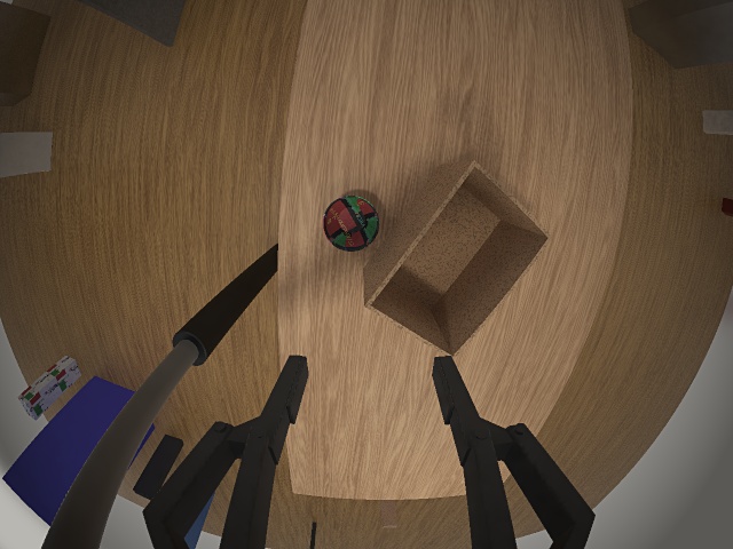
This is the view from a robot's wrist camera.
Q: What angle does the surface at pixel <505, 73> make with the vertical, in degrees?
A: ~90 degrees
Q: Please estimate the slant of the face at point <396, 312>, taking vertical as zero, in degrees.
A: ~0 degrees
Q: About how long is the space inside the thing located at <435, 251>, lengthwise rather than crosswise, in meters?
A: ~0.210 m
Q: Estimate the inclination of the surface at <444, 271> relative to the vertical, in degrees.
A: ~90 degrees
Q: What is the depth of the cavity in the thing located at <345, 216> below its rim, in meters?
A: ~0.043 m
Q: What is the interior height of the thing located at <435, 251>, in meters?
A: ~0.149 m
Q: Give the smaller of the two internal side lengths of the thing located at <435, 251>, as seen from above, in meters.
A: ~0.142 m
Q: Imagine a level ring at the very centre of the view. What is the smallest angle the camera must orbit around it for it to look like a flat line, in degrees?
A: ~71 degrees
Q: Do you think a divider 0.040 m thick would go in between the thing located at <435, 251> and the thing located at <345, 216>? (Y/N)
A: N
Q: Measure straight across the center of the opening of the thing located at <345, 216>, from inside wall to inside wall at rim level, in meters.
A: ~0.084 m
